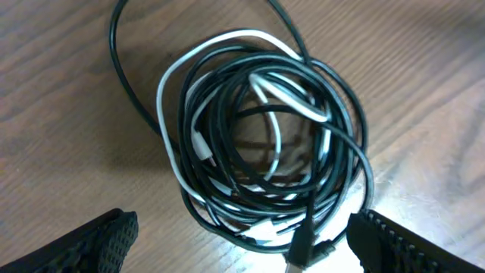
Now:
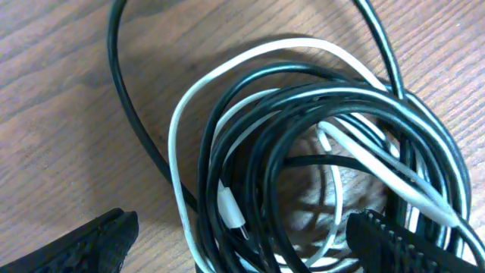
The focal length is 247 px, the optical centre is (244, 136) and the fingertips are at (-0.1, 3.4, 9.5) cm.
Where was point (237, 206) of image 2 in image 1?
[205, 143]
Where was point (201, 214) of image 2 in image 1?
[182, 152]
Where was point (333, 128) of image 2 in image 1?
[262, 81]
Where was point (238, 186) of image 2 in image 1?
[207, 131]
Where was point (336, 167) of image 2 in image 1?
[273, 115]
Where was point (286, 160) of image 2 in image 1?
[239, 113]
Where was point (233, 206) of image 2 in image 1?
[203, 143]
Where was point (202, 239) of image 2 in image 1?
[185, 170]
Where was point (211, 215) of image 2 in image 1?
[189, 151]
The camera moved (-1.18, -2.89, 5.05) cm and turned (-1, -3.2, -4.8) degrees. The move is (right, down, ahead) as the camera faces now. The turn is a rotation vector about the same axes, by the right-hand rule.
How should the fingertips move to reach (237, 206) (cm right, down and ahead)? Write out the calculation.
Match in image 1: (205, 143)
Lens distortion: small
Corrected for the turn = (205, 143) rotated by (1, 3.2, 4.8) degrees = (219, 136)
Parallax in y = 136 - 206 = -70 px
Pixels from centre = 136 - 136 = 0 px
Depth = (focal length × move down - pixels from centre × move ahead) / parallax = (247 × (-2.89) - 0 × 5.05) / (-70) = (-713.83 - 0) / (-70) = -713.83 / (-70) = 10.2 cm
Right of the camera = (x - centre x) × depth / focal length = (237 - 244) × 10.2 / 247 = -0.3 cm
Down from the camera = (y - centre y) × depth / focal length = (206 - 136) × 10.2 / 247 = 2.9 cm
From the fingertips = (right, down, depth) - fingertips = (-0.3, 2.9, 10.2) - (-0.1, 3.4, 9.5) = (-0.2, -0.5, 0.7) cm
Would the fingertips close on that exact spot? maybe
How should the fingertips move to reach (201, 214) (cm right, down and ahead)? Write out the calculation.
Match in image 1: (182, 152)
Lens distortion: small
Corrected for the turn = (182, 152) rotated by (1, 3.2, 4.8) degrees = (196, 143)
Parallax in y = 143 - 214 = -71 px
Pixels from centre = 143 - 136 = 7 px
Depth = (focal length × move down - pixels from centre × move ahead) / parallax = (247 × (-2.89) - 7 × 5.05) / (-71) = (-713.83 - 35.35) / (-71) = -749.18 / (-71) = 10.6 cm
Right of the camera = (x - centre x) × depth / focal length = (201 - 244) × 10.6 / 247 = -1.8 cm
Down from the camera = (y - centre y) × depth / focal length = (214 - 136) × 10.6 / 247 = 3.3 cm
From the fingertips = (right, down, depth) - fingertips = (-1.8, 3.3, 10.6) - (-0.1, 3.4, 9.5) = (-1.7, -0.1, 1.1) cm
Would the fingertips close on that exact spot? maybe
